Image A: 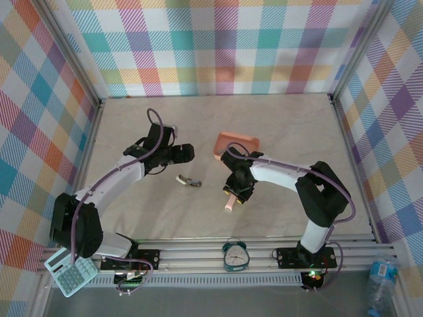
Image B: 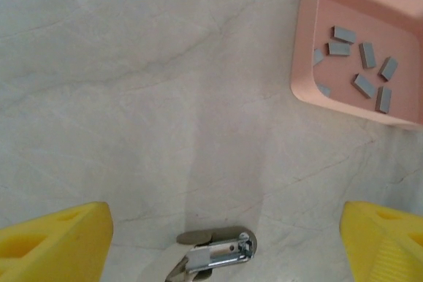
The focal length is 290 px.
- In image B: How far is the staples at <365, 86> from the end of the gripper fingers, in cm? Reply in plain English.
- The separation between the fingertips and the staples at <365, 86> measures 25.4 cm.
